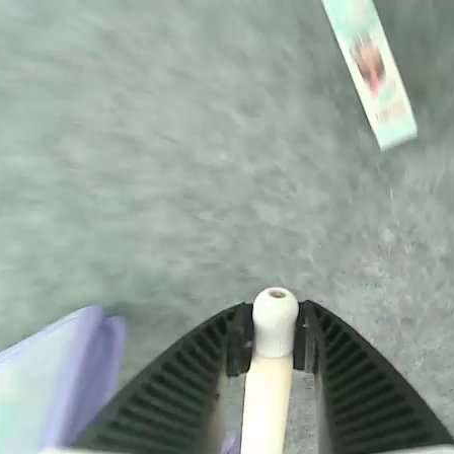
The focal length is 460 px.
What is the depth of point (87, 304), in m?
0.248
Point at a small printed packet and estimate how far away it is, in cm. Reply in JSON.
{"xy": [370, 66], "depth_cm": 18.7}
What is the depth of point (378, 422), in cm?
8.8
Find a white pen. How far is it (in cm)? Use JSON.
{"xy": [263, 405], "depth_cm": 13.4}
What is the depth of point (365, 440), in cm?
8.4
